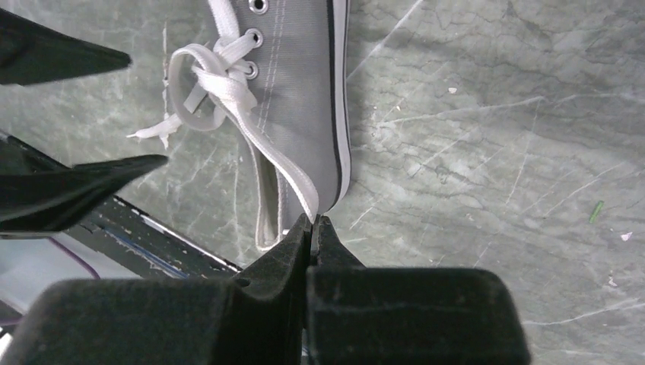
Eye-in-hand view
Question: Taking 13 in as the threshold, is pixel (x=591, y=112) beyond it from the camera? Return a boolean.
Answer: False

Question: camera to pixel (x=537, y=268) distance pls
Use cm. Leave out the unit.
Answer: 22.3

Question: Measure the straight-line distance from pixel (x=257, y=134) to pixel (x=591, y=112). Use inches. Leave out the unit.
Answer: 6.9

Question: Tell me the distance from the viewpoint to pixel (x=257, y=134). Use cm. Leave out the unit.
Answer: 17.5

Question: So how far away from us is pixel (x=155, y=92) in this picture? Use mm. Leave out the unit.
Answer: 283

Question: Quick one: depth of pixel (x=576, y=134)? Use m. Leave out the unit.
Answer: 0.179

